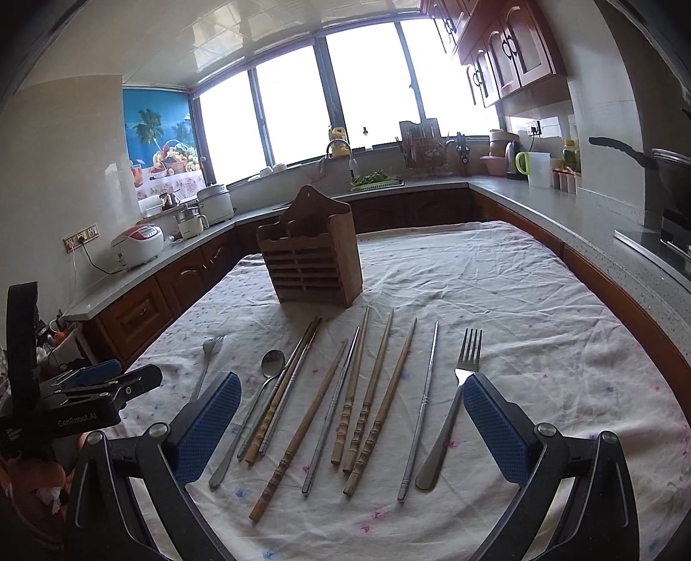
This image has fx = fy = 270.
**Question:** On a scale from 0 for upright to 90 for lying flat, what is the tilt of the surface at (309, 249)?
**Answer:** 1°

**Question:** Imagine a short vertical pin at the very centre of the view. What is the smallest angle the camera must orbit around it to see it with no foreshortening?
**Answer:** 24°

